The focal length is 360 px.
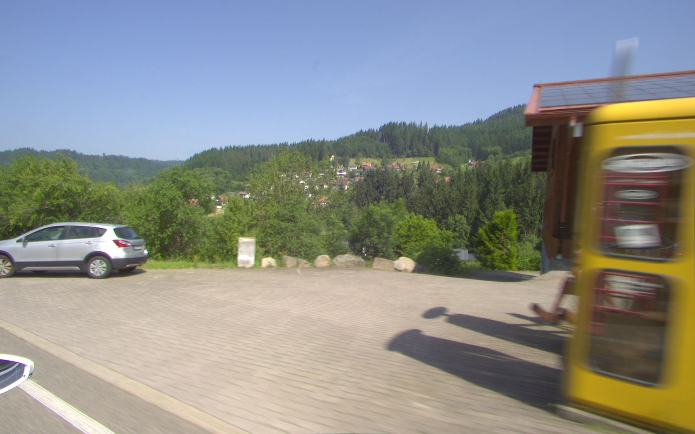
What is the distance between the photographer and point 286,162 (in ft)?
101

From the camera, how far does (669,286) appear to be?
2.72 meters

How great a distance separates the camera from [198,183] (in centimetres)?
2020

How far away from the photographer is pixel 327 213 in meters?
33.8

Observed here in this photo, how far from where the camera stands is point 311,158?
107 ft

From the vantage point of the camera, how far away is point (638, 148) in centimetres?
255

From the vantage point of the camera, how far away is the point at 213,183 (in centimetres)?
2112

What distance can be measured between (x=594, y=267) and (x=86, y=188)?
81.9 ft

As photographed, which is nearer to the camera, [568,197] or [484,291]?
[484,291]

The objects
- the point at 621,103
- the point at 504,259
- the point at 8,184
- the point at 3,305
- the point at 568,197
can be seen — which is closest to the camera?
the point at 621,103

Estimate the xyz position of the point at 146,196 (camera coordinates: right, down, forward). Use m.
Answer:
(-13.60, -1.79, 23.99)

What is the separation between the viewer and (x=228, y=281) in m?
10.2

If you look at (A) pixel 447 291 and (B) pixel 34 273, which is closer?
(A) pixel 447 291

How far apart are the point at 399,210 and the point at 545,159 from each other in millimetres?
12396

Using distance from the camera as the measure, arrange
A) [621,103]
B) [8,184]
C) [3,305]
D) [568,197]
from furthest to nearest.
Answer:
1. [8,184]
2. [568,197]
3. [3,305]
4. [621,103]

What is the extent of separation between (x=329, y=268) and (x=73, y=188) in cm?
1663

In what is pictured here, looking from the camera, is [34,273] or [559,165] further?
[559,165]

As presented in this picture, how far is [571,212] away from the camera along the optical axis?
1474 centimetres

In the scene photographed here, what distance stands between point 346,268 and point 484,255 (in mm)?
25899

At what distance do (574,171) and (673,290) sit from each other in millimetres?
14115

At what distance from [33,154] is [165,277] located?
21461 mm

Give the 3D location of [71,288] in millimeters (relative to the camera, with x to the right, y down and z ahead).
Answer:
(-6860, 1538, 8802)

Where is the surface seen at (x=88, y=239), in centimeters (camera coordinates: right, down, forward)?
(-754, 43, 1035)
